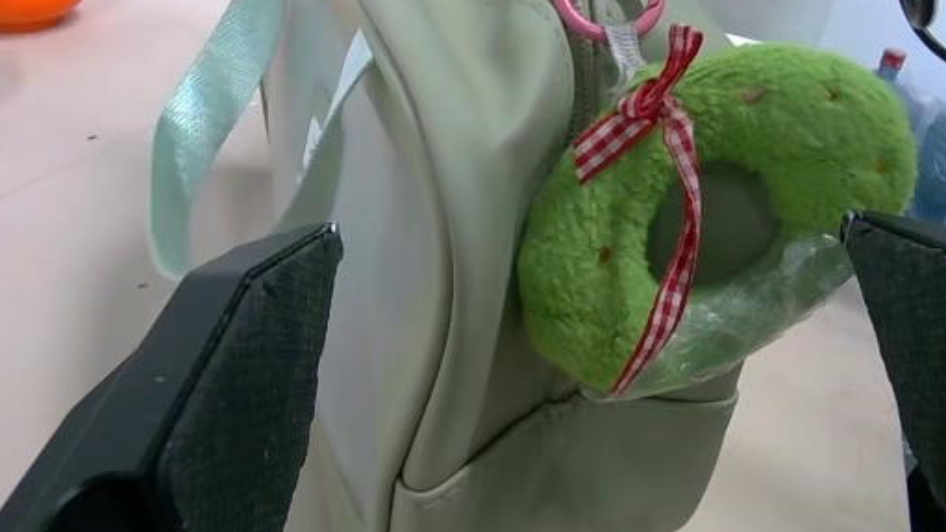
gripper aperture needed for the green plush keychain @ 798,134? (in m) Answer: 0.053 meters.
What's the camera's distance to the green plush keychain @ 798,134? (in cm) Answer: 12.7 centimeters.
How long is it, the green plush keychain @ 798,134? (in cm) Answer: 7.6 centimeters.
